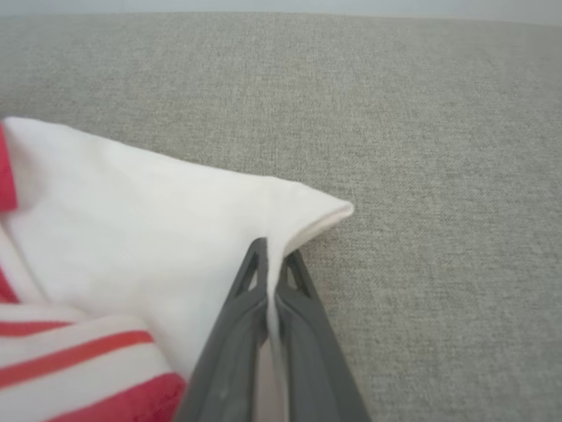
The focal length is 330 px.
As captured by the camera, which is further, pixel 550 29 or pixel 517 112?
pixel 550 29

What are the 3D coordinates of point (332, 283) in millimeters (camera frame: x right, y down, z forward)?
(16, 22, 101)

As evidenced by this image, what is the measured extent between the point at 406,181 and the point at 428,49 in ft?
0.350

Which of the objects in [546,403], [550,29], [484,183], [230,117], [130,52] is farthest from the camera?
[550,29]

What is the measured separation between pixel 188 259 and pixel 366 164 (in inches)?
2.96

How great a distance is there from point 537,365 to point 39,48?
27.2 centimetres

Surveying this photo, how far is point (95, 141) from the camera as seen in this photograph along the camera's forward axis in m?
0.134

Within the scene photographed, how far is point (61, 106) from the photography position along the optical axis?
0.154 meters

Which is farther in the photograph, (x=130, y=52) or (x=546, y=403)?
(x=130, y=52)

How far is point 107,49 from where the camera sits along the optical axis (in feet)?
0.618

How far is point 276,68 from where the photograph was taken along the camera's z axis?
0.173 metres

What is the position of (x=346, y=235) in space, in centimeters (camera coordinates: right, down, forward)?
(2.2, 0.8, 11.1)

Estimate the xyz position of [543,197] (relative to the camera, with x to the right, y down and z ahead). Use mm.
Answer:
(99, -5, 122)

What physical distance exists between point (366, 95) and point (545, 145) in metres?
0.079

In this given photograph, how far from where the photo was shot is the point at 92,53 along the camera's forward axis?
0.185 meters

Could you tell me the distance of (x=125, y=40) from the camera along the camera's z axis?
197mm

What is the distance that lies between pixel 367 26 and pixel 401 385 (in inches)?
7.93

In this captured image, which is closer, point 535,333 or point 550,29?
point 535,333

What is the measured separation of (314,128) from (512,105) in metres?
0.097

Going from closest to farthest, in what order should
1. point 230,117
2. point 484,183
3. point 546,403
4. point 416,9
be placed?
point 546,403
point 484,183
point 230,117
point 416,9

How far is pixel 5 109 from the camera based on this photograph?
0.153 m

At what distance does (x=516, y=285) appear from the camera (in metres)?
0.101

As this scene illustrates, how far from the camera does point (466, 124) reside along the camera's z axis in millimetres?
146
